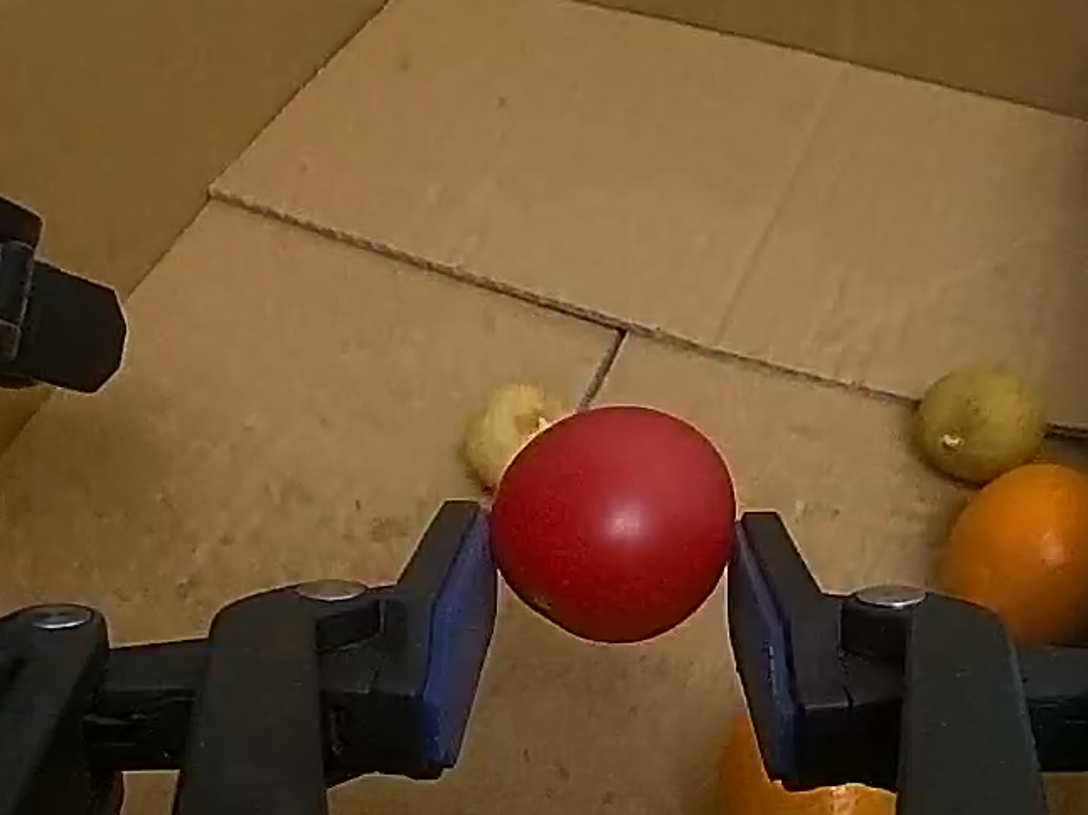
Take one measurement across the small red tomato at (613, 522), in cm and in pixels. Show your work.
Actual size ≈ 2.6 cm
Opposite edges: (561, 627), (667, 415)
Size in the image = sqrt((667 - 561)^2 + (627 - 415)^2) = 237 px
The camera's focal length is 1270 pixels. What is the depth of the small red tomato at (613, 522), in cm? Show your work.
Distance = focal length * actual size / size in the image = 1270 * 2.6 / 237 = 13.9 cm
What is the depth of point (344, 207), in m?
0.36
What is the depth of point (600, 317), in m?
0.33
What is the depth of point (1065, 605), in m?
0.23
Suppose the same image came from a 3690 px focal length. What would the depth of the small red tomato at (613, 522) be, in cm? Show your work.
Distance = focal length * actual size / size in the image = 3690 * 2.6 / 237 = 40.5 cm
